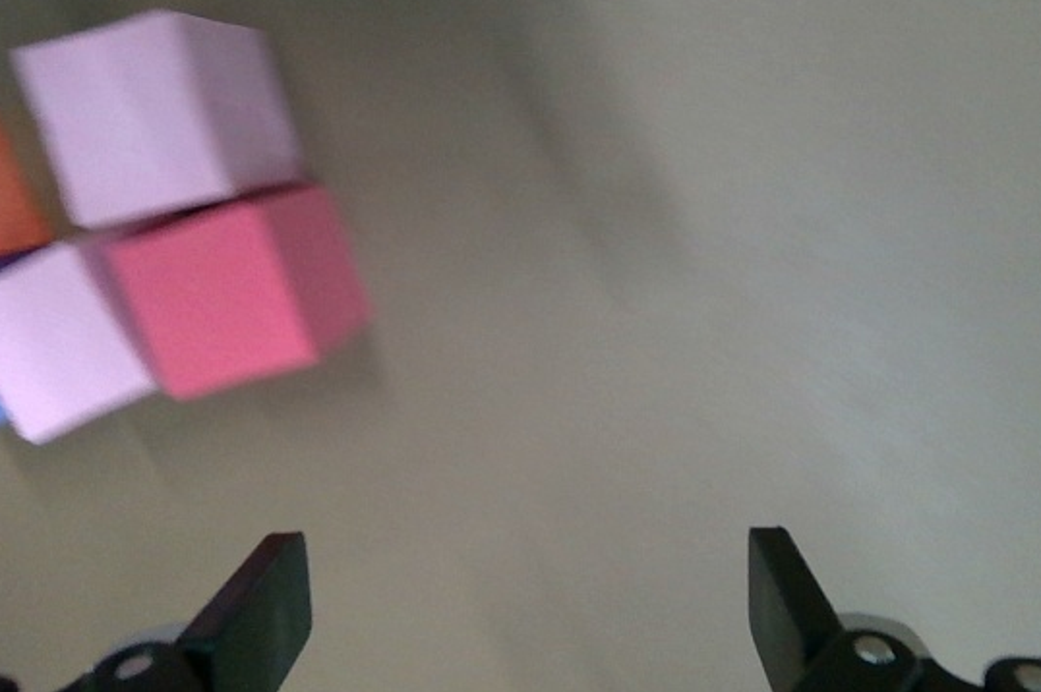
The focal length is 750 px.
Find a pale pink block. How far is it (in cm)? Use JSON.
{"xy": [43, 331], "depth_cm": 26.6}
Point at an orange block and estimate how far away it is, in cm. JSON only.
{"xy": [0, 221], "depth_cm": 30.4}
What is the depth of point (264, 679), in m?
0.127
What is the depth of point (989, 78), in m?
0.278
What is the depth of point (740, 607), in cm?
33.2
